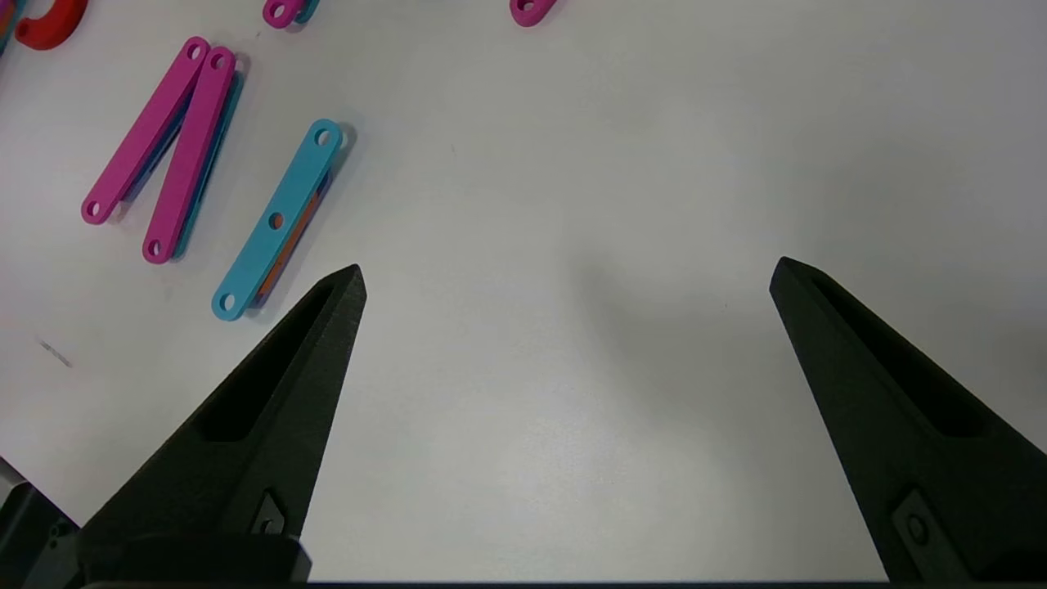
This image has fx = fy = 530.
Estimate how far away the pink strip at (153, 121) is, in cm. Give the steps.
Actual span ~ 12.9 cm
Endpoints: (88, 223), (205, 41)
Apparent span = sqrt((205 - 88)**2 + (223 - 41)**2) = 216 px
Distance = focal length * actual span / apparent span = 530 * 12.9 / 216 = 31.7 cm
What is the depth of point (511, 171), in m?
0.257
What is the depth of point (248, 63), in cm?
31.0
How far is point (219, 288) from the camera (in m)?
0.279
